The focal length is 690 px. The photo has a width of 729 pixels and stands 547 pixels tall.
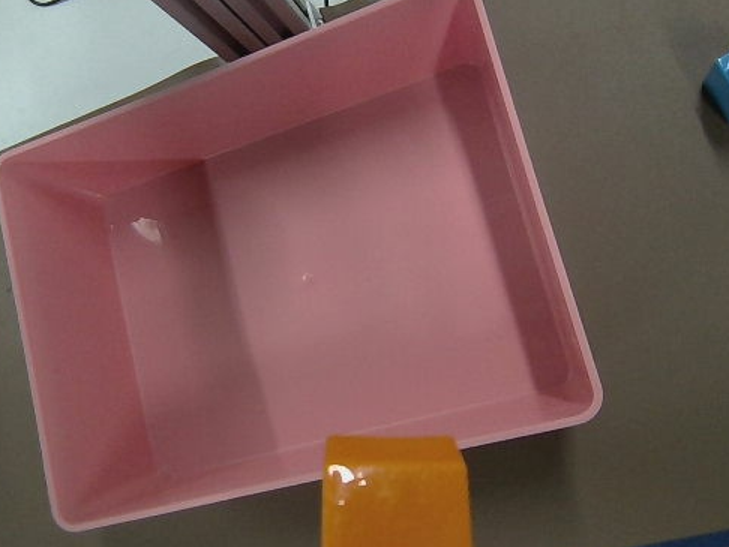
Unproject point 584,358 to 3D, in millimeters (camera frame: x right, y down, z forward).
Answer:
(106, 41, 340)

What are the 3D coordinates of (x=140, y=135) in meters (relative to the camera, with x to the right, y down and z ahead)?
(-0.148, -0.091, 0.453)

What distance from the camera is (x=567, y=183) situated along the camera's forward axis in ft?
1.460

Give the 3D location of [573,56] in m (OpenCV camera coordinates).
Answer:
(0.134, -0.140, 0.450)

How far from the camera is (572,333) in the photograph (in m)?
0.353

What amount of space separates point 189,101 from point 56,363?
0.189 m

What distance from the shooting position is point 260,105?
45.3cm

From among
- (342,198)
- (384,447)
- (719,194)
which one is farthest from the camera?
(342,198)

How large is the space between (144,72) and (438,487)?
615mm

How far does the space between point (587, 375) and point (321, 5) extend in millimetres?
422

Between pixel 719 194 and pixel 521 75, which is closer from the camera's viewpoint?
pixel 719 194

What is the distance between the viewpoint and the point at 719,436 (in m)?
0.413

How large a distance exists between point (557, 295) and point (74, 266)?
1.071 feet

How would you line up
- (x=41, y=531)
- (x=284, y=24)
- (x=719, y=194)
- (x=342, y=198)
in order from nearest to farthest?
(x=719, y=194)
(x=284, y=24)
(x=342, y=198)
(x=41, y=531)

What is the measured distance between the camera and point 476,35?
15.74 inches

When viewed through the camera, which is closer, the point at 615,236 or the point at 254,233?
the point at 615,236

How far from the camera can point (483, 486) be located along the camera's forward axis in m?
0.444

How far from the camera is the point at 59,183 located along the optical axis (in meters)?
0.484

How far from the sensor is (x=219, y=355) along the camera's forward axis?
49.6cm

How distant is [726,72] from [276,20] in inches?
10.52

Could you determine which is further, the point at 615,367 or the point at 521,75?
the point at 521,75

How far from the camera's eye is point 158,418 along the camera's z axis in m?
0.505

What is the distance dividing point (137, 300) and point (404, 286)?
205 mm
